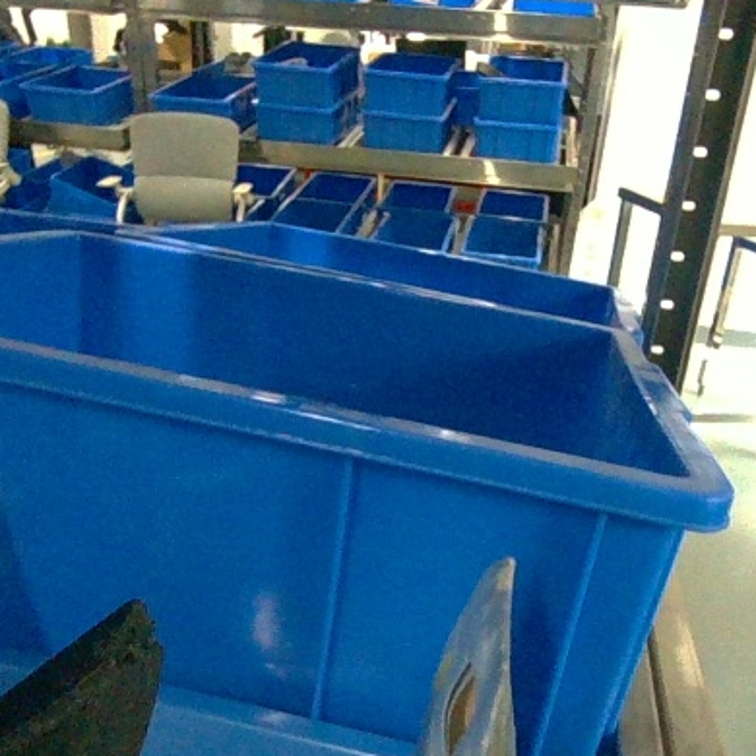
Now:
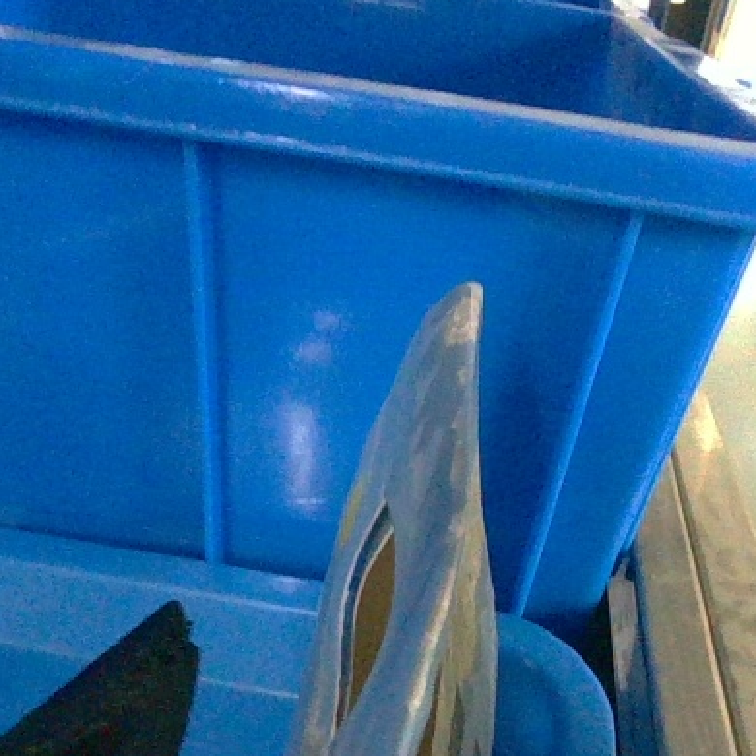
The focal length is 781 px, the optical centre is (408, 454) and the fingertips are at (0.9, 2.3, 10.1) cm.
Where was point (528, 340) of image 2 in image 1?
[538, 586]
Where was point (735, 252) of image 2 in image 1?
[667, 541]
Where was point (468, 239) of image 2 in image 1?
[503, 521]
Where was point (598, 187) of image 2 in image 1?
[580, 498]
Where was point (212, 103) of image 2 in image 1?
[369, 440]
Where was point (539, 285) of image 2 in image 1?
[545, 552]
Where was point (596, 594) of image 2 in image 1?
out of view
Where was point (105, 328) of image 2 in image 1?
[269, 559]
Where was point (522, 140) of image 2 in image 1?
[539, 471]
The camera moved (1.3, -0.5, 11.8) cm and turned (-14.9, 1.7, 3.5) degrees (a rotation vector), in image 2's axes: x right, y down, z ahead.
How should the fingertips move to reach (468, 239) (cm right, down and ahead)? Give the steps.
In image 1: (503, 521)
Lens distortion: small
Without the rotation = (503, 521) rotated by (14.9, -1.7, -3.5) degrees = (478, 311)
Disparity in y = 311 − 239 = 72 px
Pixels from centre = 311 − 454 = -143 px
Depth = (focal length × move down − pixels from centre × move ahead) ÷ disparity = (781 × (-0.5) − (-143) × 11.8) ÷ 72 = (-390.5 − (-1687.4)) ÷ 72 = 1296.9 ÷ 72 = 18.0 cm
Right of the camera = (x − centre x) × depth ÷ focal length = (468 − 408) × 18.0 ÷ 781 = 1.4 cm
Down from the camera = (y − centre y) × depth ÷ focal length = (239 − 454) × 18.0 ÷ 781 = -5.0 cm
From the fingertips = (right, down, depth) − fingertips = (1.4, -5.0, 18.0) − (0.9, 2.3, 10.1) = (0.5, -7.3, 7.9) cm
Would closing now pinch that exact spot? no
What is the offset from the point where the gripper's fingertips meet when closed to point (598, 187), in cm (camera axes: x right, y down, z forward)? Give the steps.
In image 1: (580, 498)
Lens distortion: small
Without the rotation = (580, 498) rotated by (14.9, -1.7, -3.5) degrees = (555, 283)
Disparity in y = 283 − 187 = 96 px
Pixels from centre = 283 − 454 = -171 px
Depth = (focal length × move down − pixels from centre × move ahead) ÷ disparity = (781 × (-0.5) − (-171) × 11.8) ÷ 96 = (-390.5 − (-2017.8)) ÷ 96 = 1627.3 ÷ 96 = 17.0 cm
Right of the camera = (x − centre x) × depth ÷ focal length = (598 − 408) × 17.0 ÷ 781 = 4.1 cm
Down from the camera = (y − centre y) × depth ÷ focal length = (187 − 454) × 17.0 ÷ 781 = -5.8 cm
From the fingertips = (right, down, depth) − fingertips = (4.1, -5.8, 17.0) − (0.9, 2.3, 10.1) = (3.2, -8.1, 6.9) cm
Would closing now pinch that exact spot? no
